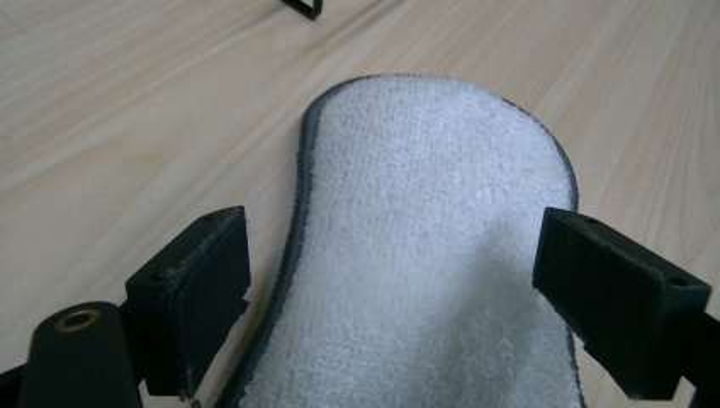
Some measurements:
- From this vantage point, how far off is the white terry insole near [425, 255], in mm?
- The camera is 120 mm from the white terry insole near [425, 255].
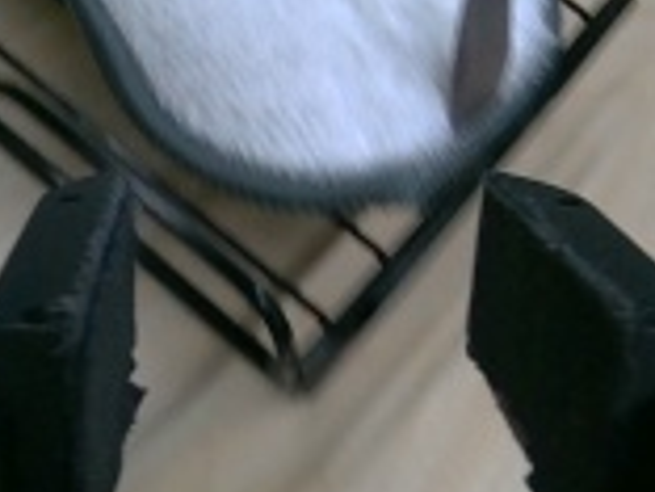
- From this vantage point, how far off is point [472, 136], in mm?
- The camera is 180 mm from point [472, 136].
